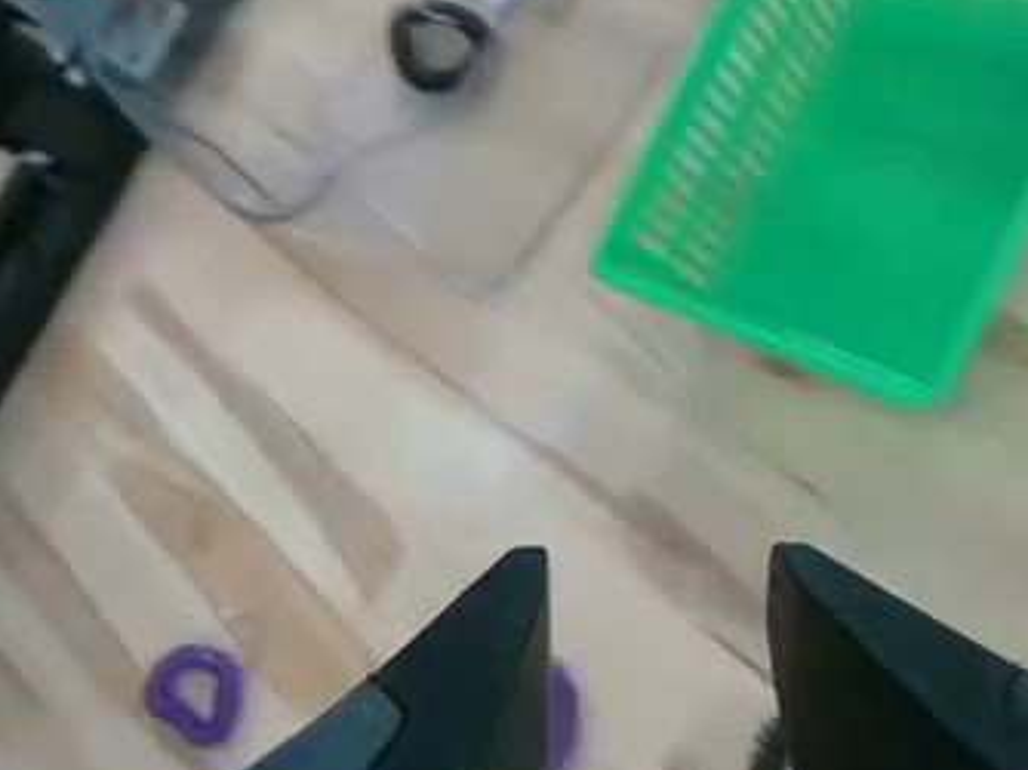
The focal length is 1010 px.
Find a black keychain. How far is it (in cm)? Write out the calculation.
Location: (435, 41)
Opposite edges: (401, 75), (469, 7)
Apparent span = √((469 − 401)² + (75 − 7)²) = 96 px
Actual span ≈ 4.0 cm
Distance from the camera = focal length × actual span / apparent span = 1010 × 4.0 / 96 = 42.1 cm
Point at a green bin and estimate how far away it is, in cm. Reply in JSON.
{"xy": [897, 130], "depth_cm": 32.4}
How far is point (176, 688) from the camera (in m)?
0.43
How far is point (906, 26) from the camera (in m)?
0.33
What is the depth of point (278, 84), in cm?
48.6
